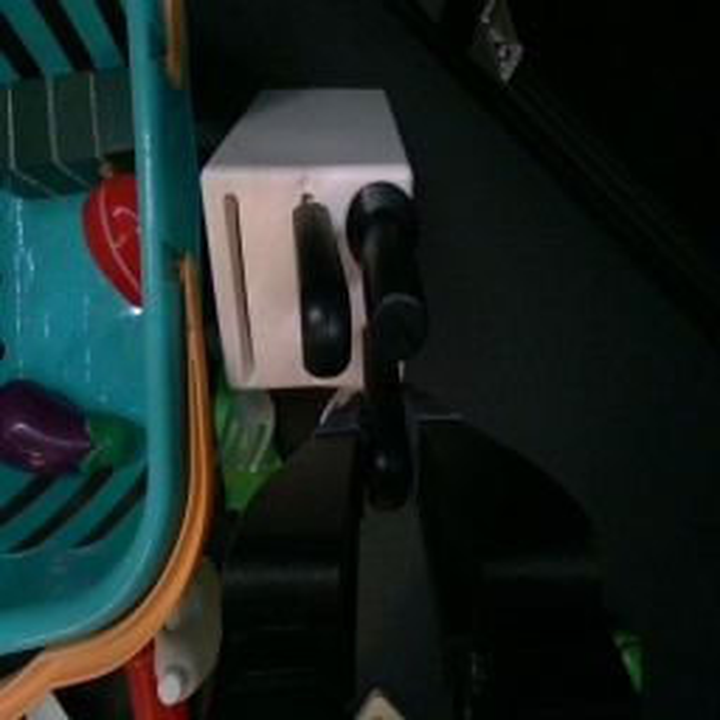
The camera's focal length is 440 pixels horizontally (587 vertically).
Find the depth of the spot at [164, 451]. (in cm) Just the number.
13.7
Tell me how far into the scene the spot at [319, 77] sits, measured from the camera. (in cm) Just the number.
29.8
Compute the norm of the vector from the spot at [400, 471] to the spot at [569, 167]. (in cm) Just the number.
25.0
